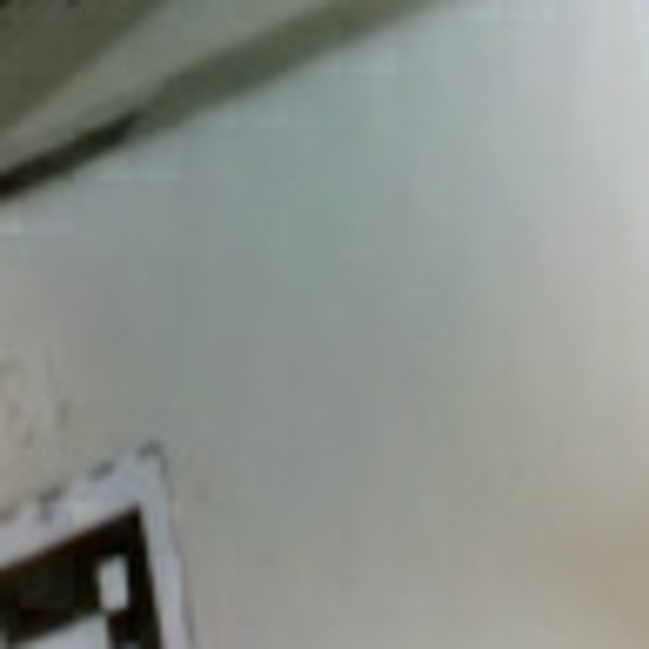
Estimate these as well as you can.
Input: What's the camera's distance to the surface at (x=36, y=344)? No need to be exact. Spell it out.
Output: ten centimetres
Input: Would the surface at (x=163, y=558) be more than 6.2 centimetres from the camera in this shot? True or false?
Output: true
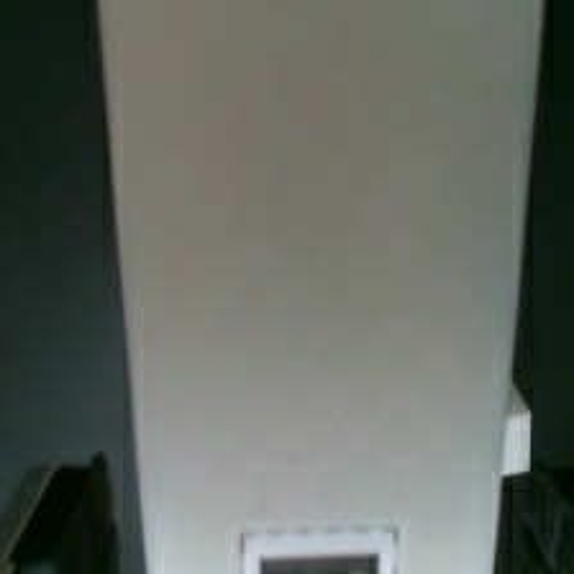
Input: What's the camera's distance to the surface at (x=201, y=416)? No need to be exact. Spell it out.
Output: six centimetres
Input: Would the surface at (x=14, y=78) be more than 10 centimetres from the camera in this shot? True or false?
Output: true
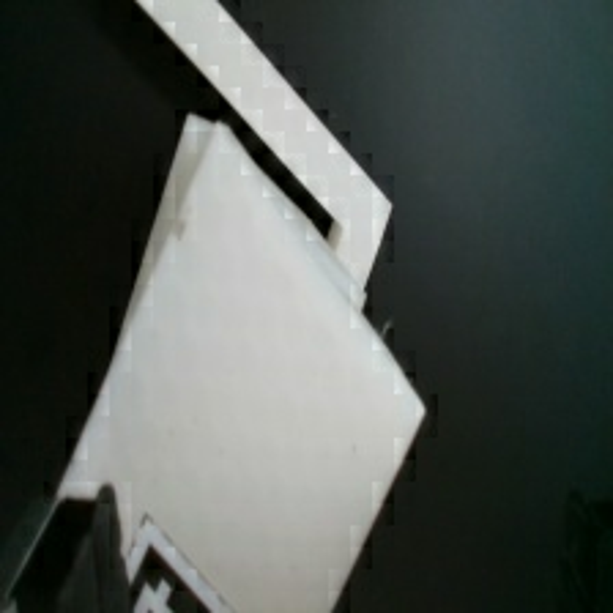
Input: What's the camera's distance to the surface at (x=368, y=483)? No need to be exact. Spell it out.
Output: ten centimetres
Input: Would the surface at (x=28, y=99) be more than 31 centimetres from the camera in this shot? True or false?
Output: false
